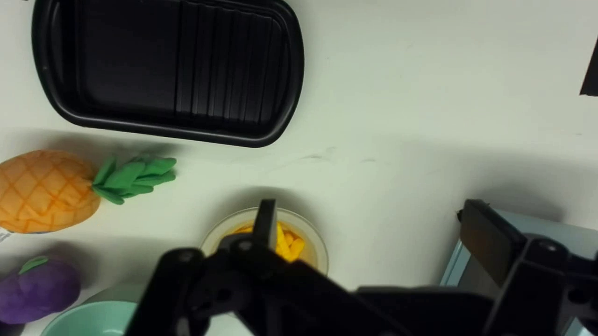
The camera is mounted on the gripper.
* **point (376, 312) depth from viewpoint:** 8 cm
* **point (274, 298) depth from viewpoint:** 9 cm
* **point (520, 25) depth from viewpoint:** 38 cm
* **point (241, 69) depth from viewpoint:** 36 cm
* **point (355, 228) depth from viewpoint:** 45 cm
* **point (134, 250) depth from viewpoint:** 43 cm
